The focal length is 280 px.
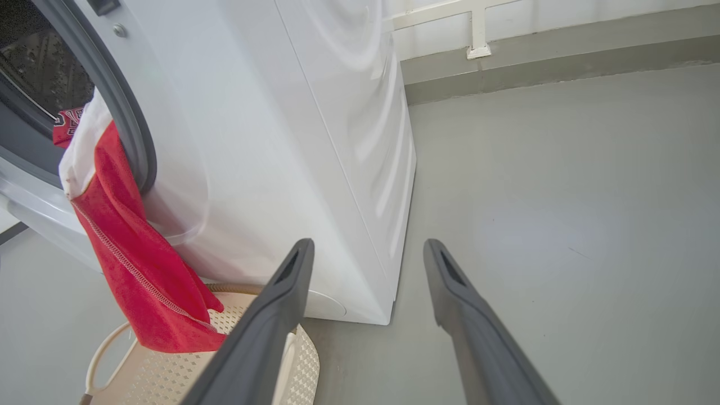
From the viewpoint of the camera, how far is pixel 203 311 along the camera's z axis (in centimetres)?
33.8

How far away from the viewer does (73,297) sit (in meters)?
0.735

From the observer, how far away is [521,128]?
0.662 m

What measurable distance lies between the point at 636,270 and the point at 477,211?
0.237 metres

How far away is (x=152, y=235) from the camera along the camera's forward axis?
11.56 inches

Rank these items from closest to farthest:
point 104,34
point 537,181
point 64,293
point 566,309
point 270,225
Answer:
point 104,34, point 270,225, point 566,309, point 537,181, point 64,293

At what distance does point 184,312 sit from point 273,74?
292 millimetres

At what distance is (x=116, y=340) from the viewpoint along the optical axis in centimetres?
37.8

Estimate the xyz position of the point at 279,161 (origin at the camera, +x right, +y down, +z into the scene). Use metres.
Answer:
(-0.058, -0.032, 0.204)

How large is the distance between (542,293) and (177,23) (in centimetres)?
48.9

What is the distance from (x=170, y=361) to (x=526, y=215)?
643 millimetres

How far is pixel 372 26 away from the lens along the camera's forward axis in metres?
0.364

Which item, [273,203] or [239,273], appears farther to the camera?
[239,273]

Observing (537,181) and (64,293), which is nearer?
(537,181)

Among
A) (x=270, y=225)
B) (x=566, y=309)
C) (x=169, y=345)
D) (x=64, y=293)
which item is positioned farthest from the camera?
(x=64, y=293)

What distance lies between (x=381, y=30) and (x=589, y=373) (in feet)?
1.722

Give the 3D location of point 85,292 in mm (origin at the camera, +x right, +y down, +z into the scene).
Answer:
(-757, 241, 734)

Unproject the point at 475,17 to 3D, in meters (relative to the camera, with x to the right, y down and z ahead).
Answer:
(0.339, -0.548, 0.786)

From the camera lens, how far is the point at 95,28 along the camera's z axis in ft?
0.581

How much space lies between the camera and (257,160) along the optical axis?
0.208 m

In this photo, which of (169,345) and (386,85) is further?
(386,85)

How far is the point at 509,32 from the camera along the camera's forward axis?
88.8 centimetres

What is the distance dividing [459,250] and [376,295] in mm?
206
